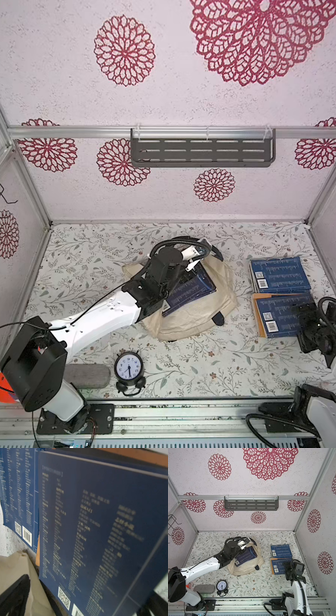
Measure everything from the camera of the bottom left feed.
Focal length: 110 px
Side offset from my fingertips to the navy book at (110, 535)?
Right by 21mm
